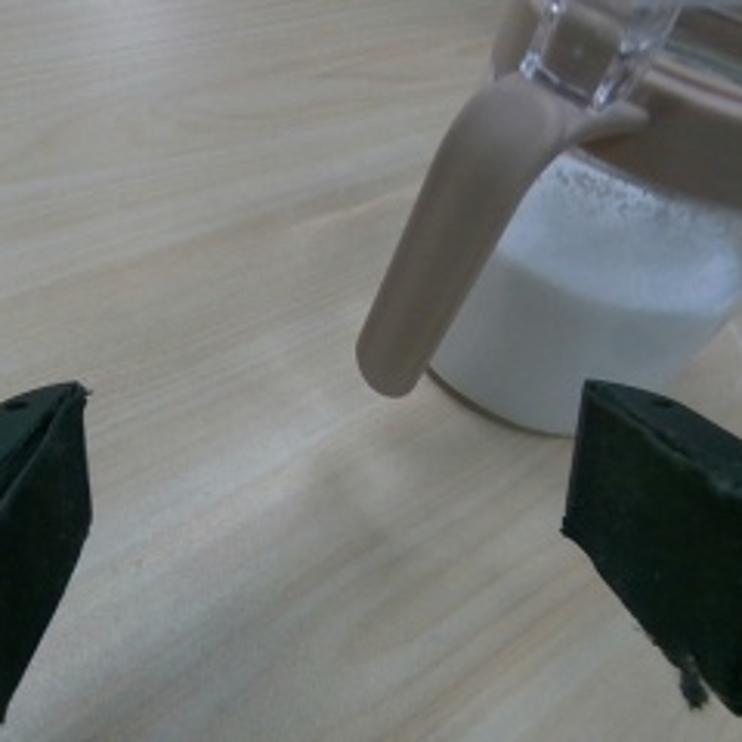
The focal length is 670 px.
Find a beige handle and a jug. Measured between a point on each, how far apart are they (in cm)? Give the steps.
Beige handle: at (517, 125), depth ≈ 11.0 cm
Jug: at (632, 177), depth ≈ 12.5 cm
Offset across the image ≈ 2.7 cm
Depth offset = 12.5 - 11.0 = 1.5 cm
Distance = √(offset across the image² + depth offset²) = √(2.7² + 1.5²) = 3.1 cm
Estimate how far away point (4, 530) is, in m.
0.071
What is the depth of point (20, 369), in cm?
16.9
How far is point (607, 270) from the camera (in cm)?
14.3
